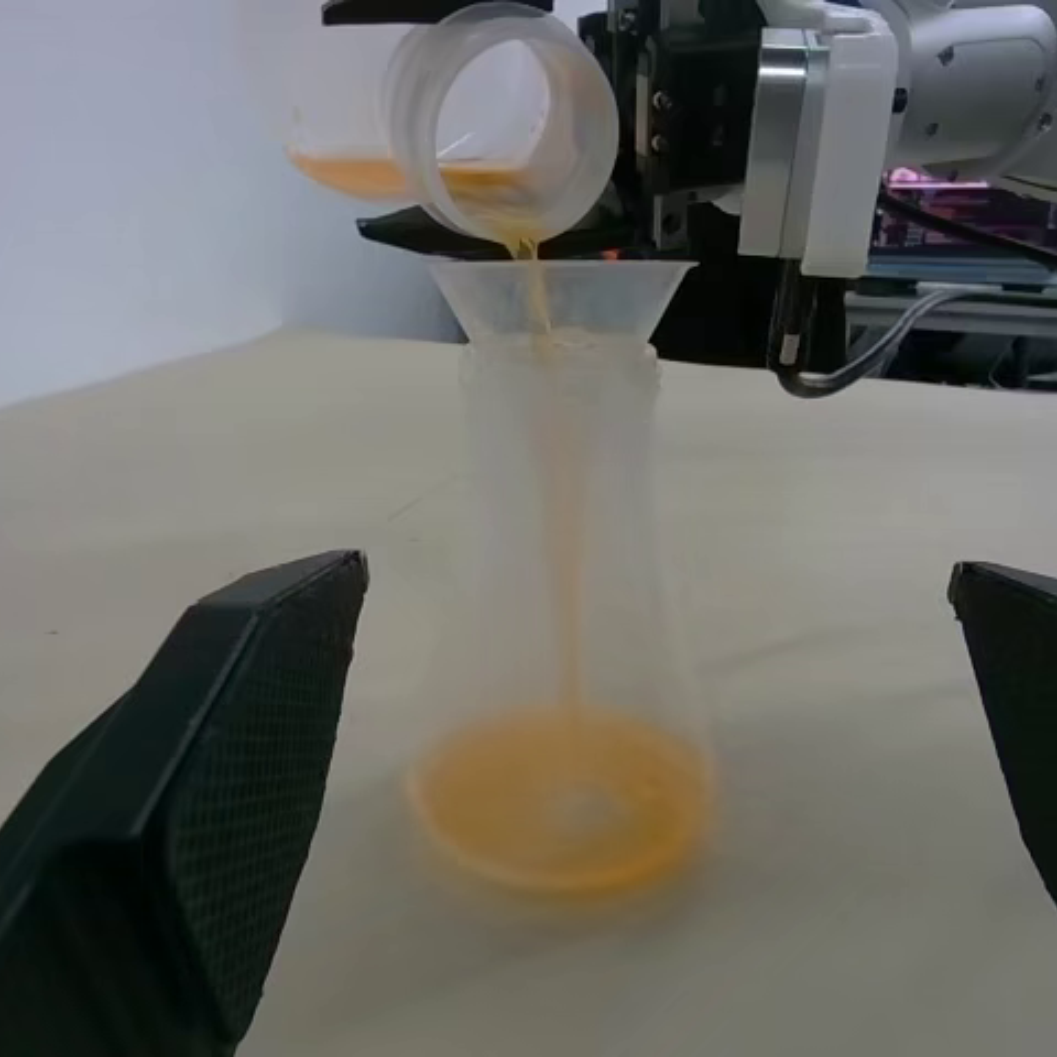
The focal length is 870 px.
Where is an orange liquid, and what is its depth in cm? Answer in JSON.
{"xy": [547, 813], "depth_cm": 25.4}
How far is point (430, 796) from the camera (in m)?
0.259
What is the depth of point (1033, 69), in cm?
23.7
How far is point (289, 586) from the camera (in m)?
0.081
